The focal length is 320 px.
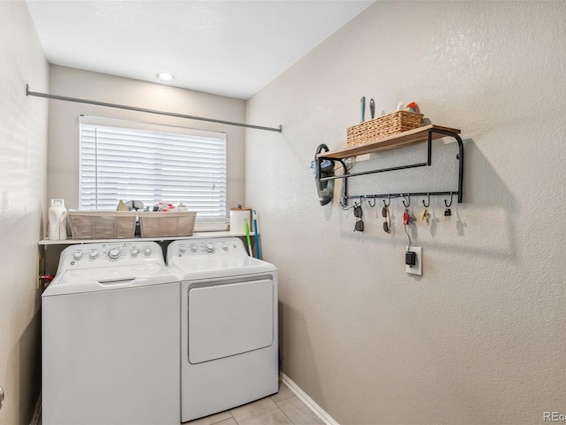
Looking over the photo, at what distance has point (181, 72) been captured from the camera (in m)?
2.57

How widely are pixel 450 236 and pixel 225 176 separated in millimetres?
2250

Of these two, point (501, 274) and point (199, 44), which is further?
point (199, 44)

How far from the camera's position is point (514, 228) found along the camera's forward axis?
1106 mm

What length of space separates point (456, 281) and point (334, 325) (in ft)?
2.94

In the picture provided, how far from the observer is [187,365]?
6.67 feet

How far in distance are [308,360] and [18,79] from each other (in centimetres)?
234

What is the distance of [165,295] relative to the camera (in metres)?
1.98

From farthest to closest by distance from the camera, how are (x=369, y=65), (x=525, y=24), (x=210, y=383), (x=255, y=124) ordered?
1. (x=255, y=124)
2. (x=210, y=383)
3. (x=369, y=65)
4. (x=525, y=24)

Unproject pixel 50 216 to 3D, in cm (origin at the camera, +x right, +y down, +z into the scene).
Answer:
(-159, 3, 223)

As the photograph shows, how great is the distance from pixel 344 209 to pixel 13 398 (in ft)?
6.35

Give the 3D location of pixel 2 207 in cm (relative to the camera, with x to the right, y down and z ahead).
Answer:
(-117, -2, 136)

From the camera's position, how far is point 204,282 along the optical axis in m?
2.11

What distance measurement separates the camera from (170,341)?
1983mm

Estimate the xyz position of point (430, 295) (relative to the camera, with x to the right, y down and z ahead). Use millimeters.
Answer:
(651, 365, 1403)

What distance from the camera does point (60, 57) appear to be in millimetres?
2365

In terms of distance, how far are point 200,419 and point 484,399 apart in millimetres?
1683

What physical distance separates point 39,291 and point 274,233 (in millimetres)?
1700

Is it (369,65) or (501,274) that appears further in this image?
(369,65)

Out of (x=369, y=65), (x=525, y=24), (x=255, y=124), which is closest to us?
(x=525, y=24)

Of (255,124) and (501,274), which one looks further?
(255,124)

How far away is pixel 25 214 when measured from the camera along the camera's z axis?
1772mm

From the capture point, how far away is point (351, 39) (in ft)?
6.09
